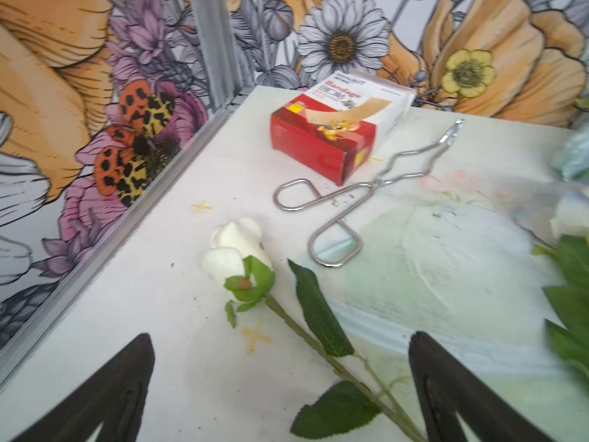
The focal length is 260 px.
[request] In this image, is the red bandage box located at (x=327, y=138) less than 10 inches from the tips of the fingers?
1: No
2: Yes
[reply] 2
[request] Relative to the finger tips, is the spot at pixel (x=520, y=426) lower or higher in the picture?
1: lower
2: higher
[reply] 1
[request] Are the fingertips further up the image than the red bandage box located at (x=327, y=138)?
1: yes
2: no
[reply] 2
